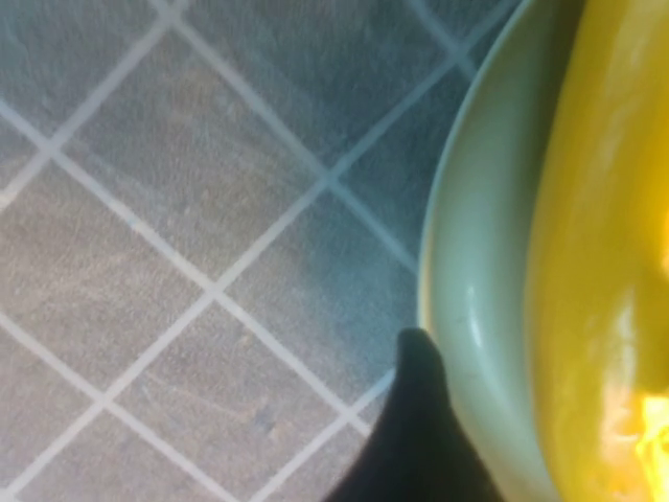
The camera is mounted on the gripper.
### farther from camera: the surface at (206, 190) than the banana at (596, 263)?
yes

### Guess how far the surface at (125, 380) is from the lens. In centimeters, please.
roughly 15.8 cm

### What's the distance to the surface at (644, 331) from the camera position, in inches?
roughly 4.8 in

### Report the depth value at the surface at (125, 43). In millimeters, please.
roughly 135 mm

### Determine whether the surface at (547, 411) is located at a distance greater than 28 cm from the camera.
no

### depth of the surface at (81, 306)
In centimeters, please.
roughly 15.2 cm

